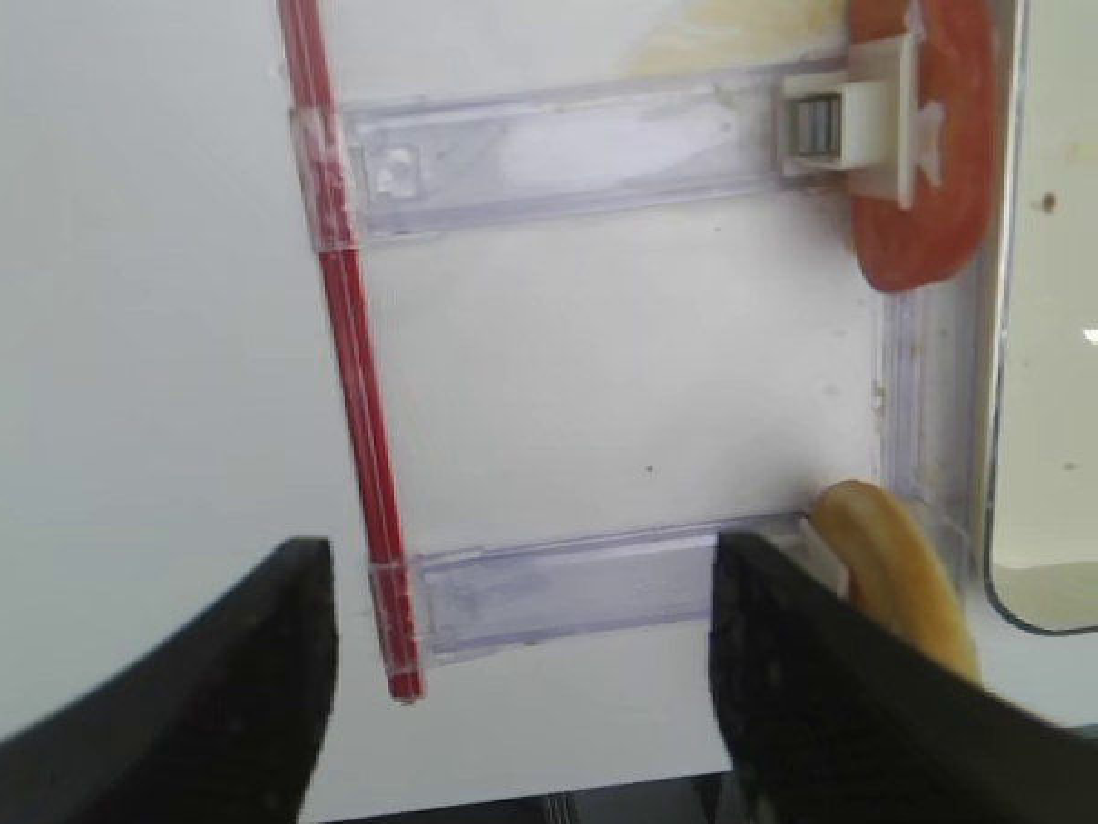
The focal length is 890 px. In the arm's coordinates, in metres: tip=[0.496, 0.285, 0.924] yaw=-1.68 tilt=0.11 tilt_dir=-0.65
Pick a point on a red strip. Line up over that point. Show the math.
Red strip: pixel (382, 507)
Where the gripper would land: (490, 343)
Gap right in the image ≈ -0.035 m
Gap up in the image ≈ -0.053 m
Image right, in the arm's axes = (cos(yaw), sin(yaw)) = (cos(-1.68), sin(-1.68)) = (-0.109, -0.994)
Image up, in the arm's axes = (-sin(yaw), cos(yaw)) = (0.994, -0.109)
Move = gap right × image right + gap up × image up = -0.035 × (-0.109, -0.994) + (-0.053) × (0.994, -0.109) = (-0.049, 0.041) m
Goal = tip + move = (0.496, 0.285) + (-0.049, 0.041) = (0.447, 0.326) m
Length of the move = √((-0.049)² + 0.041²) = 0.064 m
Lined up already (within 0.02 m)? 0.064 ≥ 0.02, so no
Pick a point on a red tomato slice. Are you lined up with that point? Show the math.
Red tomato slice: pixel (919, 245)
Where the gripper would land: (490, 343)
Gap right in the image ≈ 0.102 m
Gap up in the image ≈ 0.033 m
Image right, in the arm's axes = (cos(yaw), sin(yaw)) = (cos(-1.68), sin(-1.68)) = (-0.109, -0.994)
Image up, in the arm's axes = (-sin(yaw), cos(yaw)) = (0.994, -0.109)
Move = gap right × image right + gap up × image up = 0.102 × (-0.109, -0.994) + 0.033 × (0.994, -0.109) = (0.022, -0.105) m
Goal = tip + move = (0.496, 0.285) + (0.022, -0.105) = (0.518, 0.180) m
Length of the move = √(0.022² + (-0.105)²) = 0.107 m
Lined up (within 0.02 m)? 0.107 ≥ 0.02, so no
